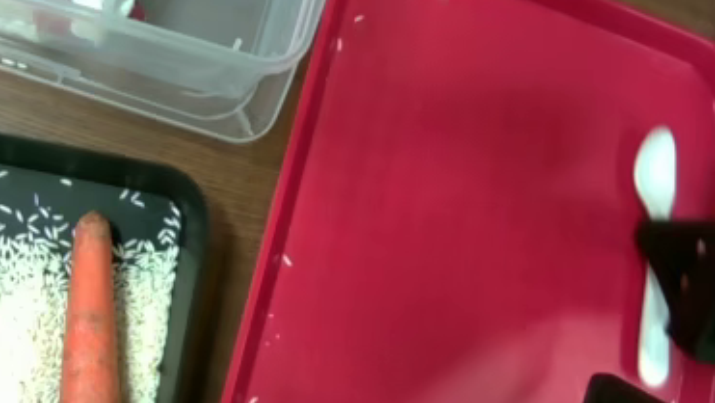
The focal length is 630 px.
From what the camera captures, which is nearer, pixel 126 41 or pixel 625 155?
pixel 126 41

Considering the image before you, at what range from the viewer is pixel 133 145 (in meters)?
0.325

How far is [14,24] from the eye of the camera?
29.5cm

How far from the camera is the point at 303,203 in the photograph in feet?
1.157

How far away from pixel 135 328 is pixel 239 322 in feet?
0.180

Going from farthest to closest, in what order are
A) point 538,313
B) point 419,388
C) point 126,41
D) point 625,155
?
point 625,155 > point 538,313 > point 419,388 > point 126,41

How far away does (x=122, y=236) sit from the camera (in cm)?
31.7

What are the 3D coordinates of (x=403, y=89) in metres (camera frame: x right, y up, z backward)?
(0.027, 0.067, -0.381)

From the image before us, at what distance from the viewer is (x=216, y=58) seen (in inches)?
9.63

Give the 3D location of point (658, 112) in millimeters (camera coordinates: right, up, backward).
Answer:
(199, 60, -441)

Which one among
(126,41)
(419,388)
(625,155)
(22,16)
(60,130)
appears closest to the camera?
(126,41)

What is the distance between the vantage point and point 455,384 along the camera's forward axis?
372 mm

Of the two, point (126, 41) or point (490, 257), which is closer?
point (126, 41)

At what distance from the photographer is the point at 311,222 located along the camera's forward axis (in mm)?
353

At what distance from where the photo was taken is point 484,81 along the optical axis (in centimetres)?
40.0

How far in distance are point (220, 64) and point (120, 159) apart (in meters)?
0.080

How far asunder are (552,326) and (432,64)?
175 millimetres

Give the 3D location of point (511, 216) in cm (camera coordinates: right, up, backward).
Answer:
(9.2, -0.9, -39.6)

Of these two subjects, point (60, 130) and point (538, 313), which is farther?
point (538, 313)

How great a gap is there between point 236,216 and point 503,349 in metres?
0.177

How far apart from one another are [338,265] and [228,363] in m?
0.081

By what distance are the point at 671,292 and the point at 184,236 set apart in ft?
0.911

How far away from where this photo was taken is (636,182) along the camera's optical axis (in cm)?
42.6
